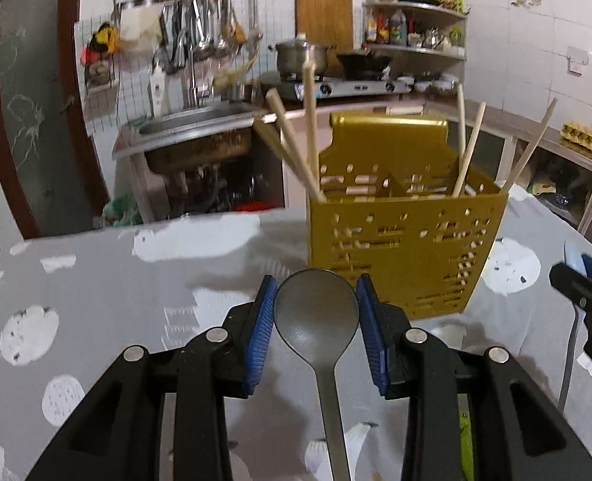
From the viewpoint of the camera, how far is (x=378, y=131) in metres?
0.209

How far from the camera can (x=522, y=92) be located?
45.45 inches

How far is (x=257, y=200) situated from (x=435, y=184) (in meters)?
1.205

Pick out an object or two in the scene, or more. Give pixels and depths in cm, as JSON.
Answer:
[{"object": "yellow perforated holder", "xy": [407, 234], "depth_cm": 17.8}, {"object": "grey spoon", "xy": [316, 321], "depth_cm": 11.2}, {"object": "table", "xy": [102, 289], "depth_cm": 27.3}]

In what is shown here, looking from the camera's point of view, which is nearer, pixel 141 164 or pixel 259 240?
pixel 259 240

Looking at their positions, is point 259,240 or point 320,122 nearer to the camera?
point 259,240

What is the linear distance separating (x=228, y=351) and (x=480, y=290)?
27.8 cm

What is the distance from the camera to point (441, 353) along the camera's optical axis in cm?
6.6

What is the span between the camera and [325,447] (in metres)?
0.155

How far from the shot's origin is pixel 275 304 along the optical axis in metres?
0.119

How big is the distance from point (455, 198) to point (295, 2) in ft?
5.485

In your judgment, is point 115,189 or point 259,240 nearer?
point 259,240

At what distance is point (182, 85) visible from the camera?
116.1cm

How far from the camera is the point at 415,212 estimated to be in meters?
0.168

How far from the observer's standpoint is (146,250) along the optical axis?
12.92 inches

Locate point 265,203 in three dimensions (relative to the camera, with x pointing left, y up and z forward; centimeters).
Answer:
(15.0, 17.7, 134.9)

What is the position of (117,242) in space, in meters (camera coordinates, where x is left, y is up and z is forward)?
(0.253, -0.009, 0.342)

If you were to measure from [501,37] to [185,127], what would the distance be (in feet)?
6.348
